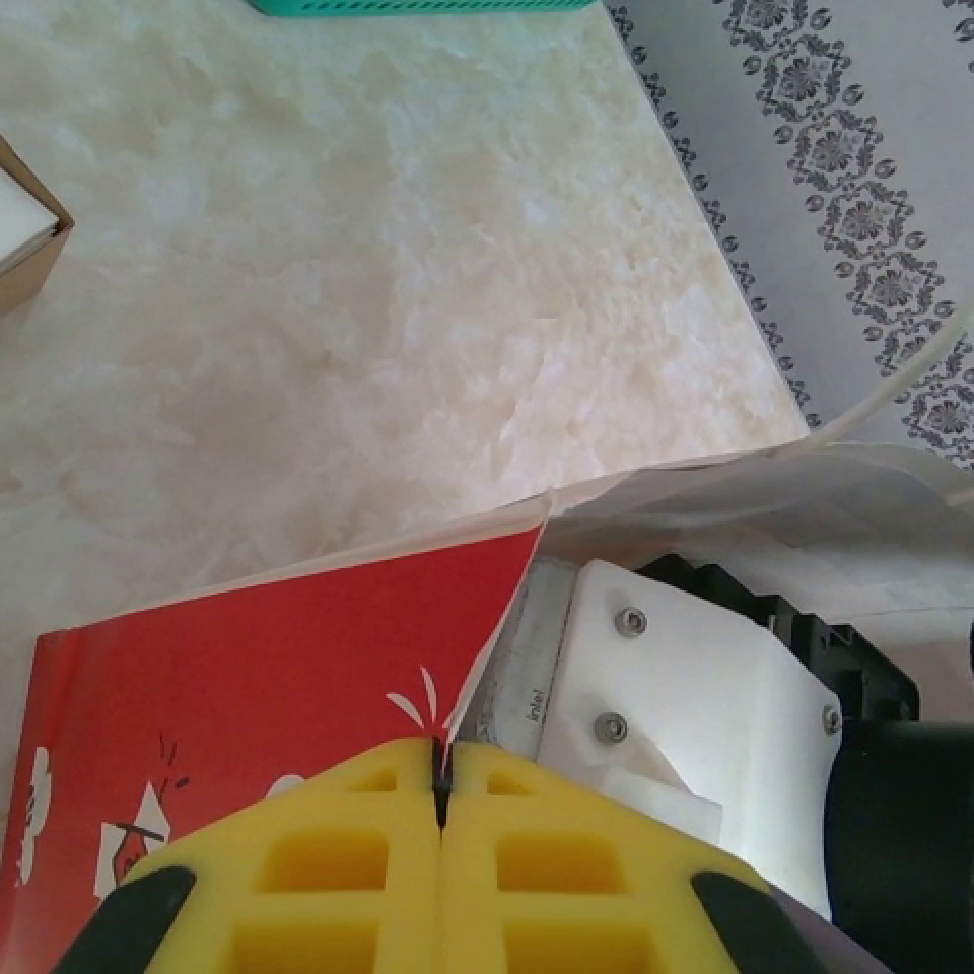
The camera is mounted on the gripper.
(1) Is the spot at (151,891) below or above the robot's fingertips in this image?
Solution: below
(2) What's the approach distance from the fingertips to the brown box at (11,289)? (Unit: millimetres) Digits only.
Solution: 214
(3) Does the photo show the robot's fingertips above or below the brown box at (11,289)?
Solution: below
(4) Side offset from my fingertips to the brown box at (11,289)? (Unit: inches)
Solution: left: 6.0
